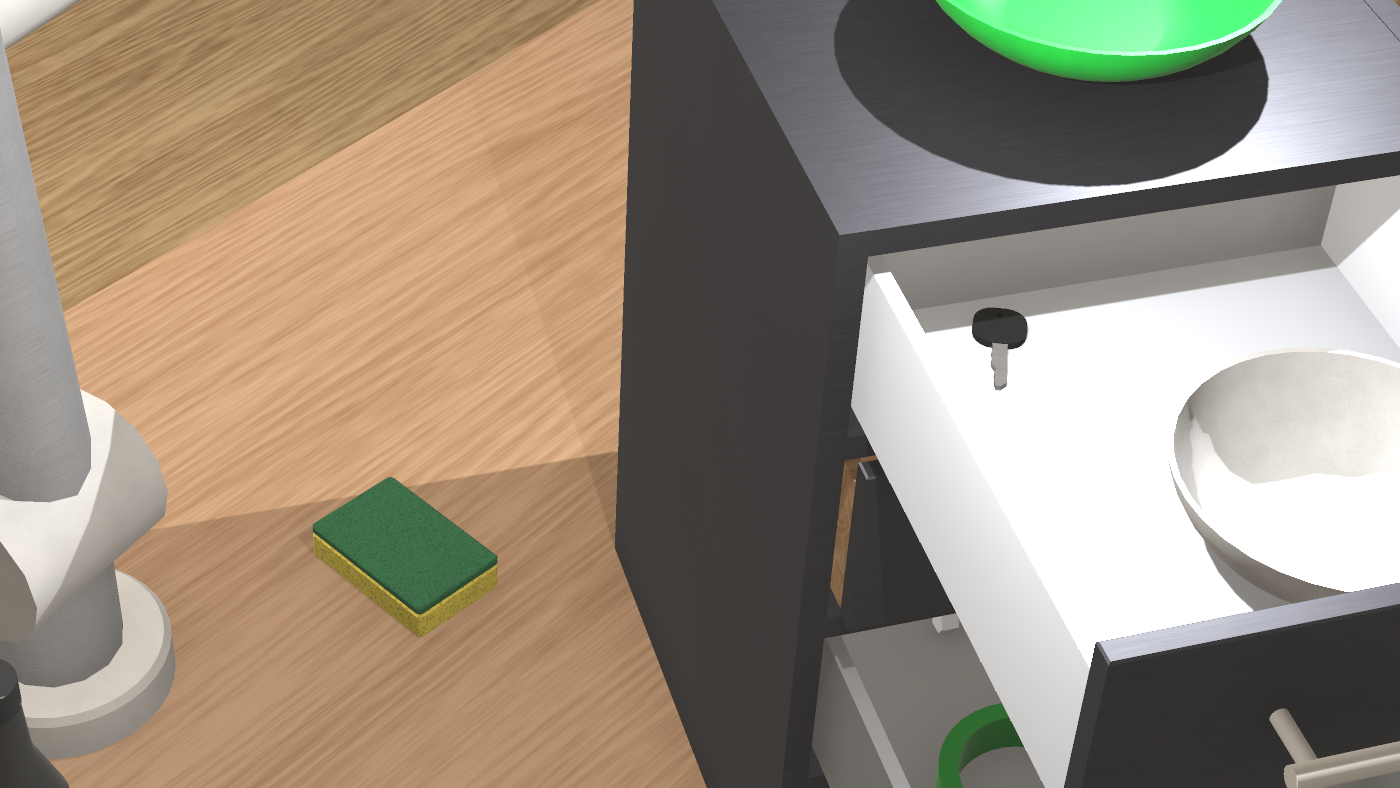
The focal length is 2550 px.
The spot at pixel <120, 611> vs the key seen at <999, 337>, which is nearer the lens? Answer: the key seen at <999, 337>
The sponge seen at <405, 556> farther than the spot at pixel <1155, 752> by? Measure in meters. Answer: 0.6 m
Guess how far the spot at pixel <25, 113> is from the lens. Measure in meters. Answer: 3.5 m
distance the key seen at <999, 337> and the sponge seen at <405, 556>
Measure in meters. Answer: 0.5 m
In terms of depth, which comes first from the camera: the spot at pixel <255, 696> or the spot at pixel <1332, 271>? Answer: the spot at pixel <1332, 271>
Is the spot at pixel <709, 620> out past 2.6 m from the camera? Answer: no
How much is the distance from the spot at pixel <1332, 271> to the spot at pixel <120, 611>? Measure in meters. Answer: 0.7 m
